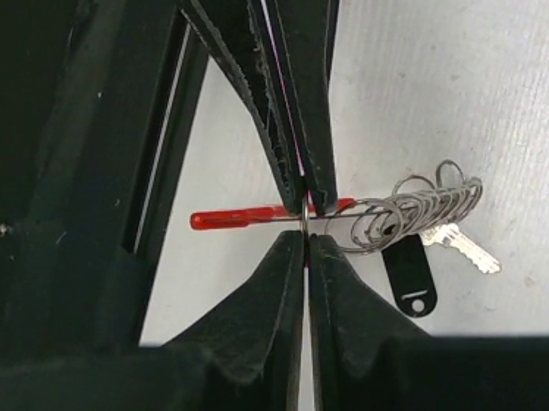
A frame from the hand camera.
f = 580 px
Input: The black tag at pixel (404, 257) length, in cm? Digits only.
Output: 4.0
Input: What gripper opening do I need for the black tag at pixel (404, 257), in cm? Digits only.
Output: 2.1
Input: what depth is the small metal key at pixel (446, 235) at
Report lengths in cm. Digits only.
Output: 29.4
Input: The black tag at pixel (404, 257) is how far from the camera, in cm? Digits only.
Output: 29.7
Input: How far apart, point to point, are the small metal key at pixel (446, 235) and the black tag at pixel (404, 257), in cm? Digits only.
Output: 2.4
